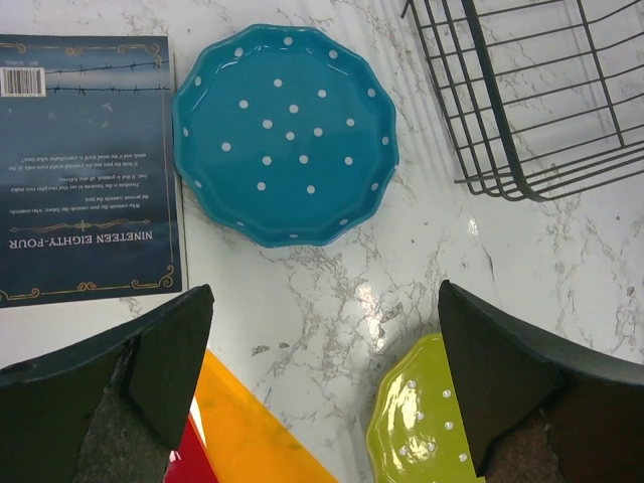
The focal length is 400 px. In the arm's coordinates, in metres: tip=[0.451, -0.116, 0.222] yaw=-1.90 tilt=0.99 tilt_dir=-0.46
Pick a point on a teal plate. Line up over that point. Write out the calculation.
Teal plate: pixel (285, 116)
Where the gripper would land: (281, 287)
Offset right in the image ≈ 0.002 m
Offset up in the image ≈ 0.153 m
Image right, in the arm's axes = (cos(yaw), sin(yaw)) = (cos(-1.90), sin(-1.90)) = (-0.323, -0.946)
Image up, in the arm's axes = (-sin(yaw), cos(yaw)) = (0.946, -0.323)
Move = offset right × image right + offset up × image up = 0.002 × (-0.323, -0.946) + 0.153 × (0.946, -0.323) = (0.144, -0.051) m
Target = tip + move = (0.451, -0.116) + (0.144, -0.051) = (0.595, -0.167) m
Distance to move = √(0.144² + (-0.051)²) = 0.153 m
Lined up before moving (within 0.02 m)? 0.153 ≥ 0.02, so no
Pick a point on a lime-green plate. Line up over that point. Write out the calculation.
Lime-green plate: pixel (417, 442)
Where the gripper would land: (281, 287)
Offset right in the image ≈ 0.126 m
Offset up in the image ≈ -0.144 m
Image right, in the arm's axes = (cos(yaw), sin(yaw)) = (cos(-1.90), sin(-1.90)) = (-0.323, -0.946)
Image up, in the arm's axes = (-sin(yaw), cos(yaw)) = (0.946, -0.323)
Move = offset right × image right + offset up × image up = 0.126 × (-0.323, -0.946) + (-0.144) × (0.946, -0.323) = (-0.177, -0.073) m
Target = tip + move = (0.451, -0.116) + (-0.177, -0.073) = (0.274, -0.189) m
Distance to move = √((-0.177)² + (-0.073)²) = 0.191 m
Lined up before moving (within 0.02 m)? 0.191 ≥ 0.02, so no
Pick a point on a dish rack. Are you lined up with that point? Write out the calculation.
Dish rack: pixel (537, 83)
Where the gripper would land: (281, 287)
Offset right in the image ≈ 0.275 m
Offset up in the image ≈ 0.218 m
Image right, in the arm's axes = (cos(yaw), sin(yaw)) = (cos(-1.90), sin(-1.90)) = (-0.323, -0.946)
Image up, in the arm's axes = (-sin(yaw), cos(yaw)) = (0.946, -0.323)
Move = offset right × image right + offset up × image up = 0.275 × (-0.323, -0.946) + 0.218 × (0.946, -0.323) = (0.117, -0.331) m
Target = tip + move = (0.451, -0.116) + (0.117, -0.331) = (0.568, -0.447) m
Distance to move = √(0.117² + (-0.331)²) = 0.351 m
Lined up (within 0.02 m)? 0.351 ≥ 0.02, so no
